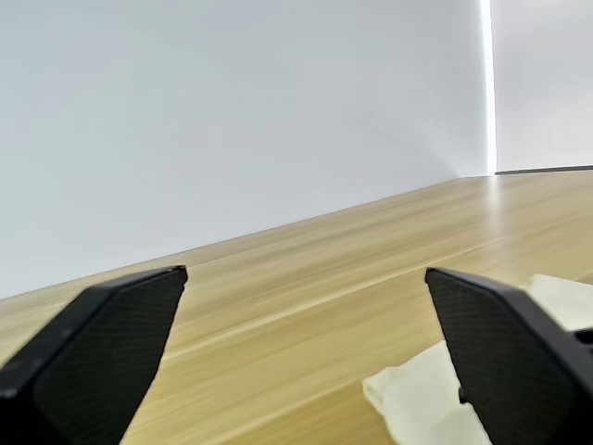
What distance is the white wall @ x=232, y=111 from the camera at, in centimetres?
57.7 cm
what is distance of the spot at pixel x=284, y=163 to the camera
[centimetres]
63.4 cm
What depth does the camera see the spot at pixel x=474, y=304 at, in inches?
2.7 in
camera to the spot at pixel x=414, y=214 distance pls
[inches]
22.2 in
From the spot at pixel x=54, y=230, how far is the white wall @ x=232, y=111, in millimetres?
409 mm
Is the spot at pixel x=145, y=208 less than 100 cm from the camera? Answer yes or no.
yes
